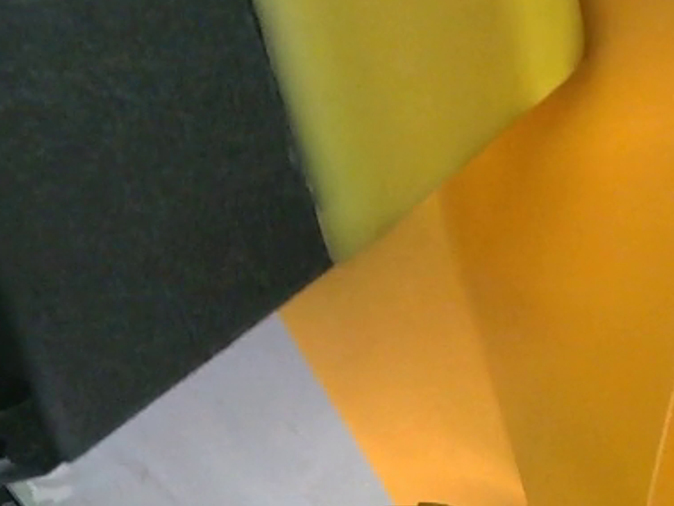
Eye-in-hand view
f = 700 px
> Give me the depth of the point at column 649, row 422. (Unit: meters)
0.085 m
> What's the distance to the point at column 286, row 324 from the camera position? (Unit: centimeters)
14.4 cm
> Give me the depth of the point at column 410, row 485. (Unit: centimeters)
12.7 cm
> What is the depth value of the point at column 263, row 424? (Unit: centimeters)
16.3 cm
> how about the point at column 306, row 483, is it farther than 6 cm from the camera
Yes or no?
yes
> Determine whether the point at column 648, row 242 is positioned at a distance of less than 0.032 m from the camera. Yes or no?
no
